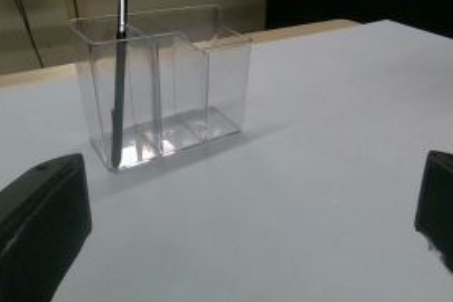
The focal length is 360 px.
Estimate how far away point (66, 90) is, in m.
0.386
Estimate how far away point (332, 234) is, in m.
0.229
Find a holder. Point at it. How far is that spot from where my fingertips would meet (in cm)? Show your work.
Where the fingertips would meet: pixel (248, 167), depth ≈ 11.4 cm
Holder: pixel (187, 54), depth ≈ 25.3 cm
Ahead = object depth - fingertip depth = 25.3 - 11.4 = 13.9 cm
Right of the fingertips ≈ -3.2 cm
Down from the fingertips ≈ -7.1 cm
Total distance = sqrt(ahead^2 + right^2 + down^2) = sqrt(13.9^2 + (-3.2)^2 + (-7.1)^2) = 15.9 cm
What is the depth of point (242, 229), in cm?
23.1
